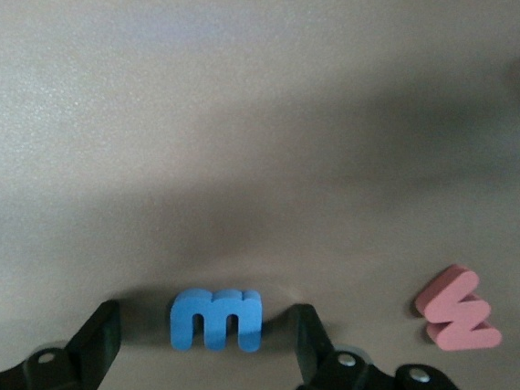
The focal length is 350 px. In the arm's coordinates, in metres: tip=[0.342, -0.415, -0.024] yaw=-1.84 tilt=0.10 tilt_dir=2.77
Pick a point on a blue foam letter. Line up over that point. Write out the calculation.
Blue foam letter: at (215, 320)
Going straight down, the gripper lands at: (208, 325)
Gap right in the picture ≈ 0.004 m
Gap up in the picture ≈ 0.015 m
Picture right, in the arm's axes = (cos(yaw), sin(yaw)) = (cos(-1.84), sin(-1.84)) = (-0.266, -0.964)
Picture up, in the arm's axes = (-sin(yaw), cos(yaw)) = (0.964, -0.266)
Move = gap right * picture right + gap up * picture up = 0.004 * (-0.266, -0.964) + 0.015 * (0.964, -0.266) = (0.013, -0.008) m
Target = tip + move = (0.342, -0.415) + (0.013, -0.008) = (0.355, -0.423) m
Length of the move = sqrt(0.013^2 + (-0.008)^2) = 0.015 m
Lined up already (within 0.02 m)? 0.015 < 0.02, so yes
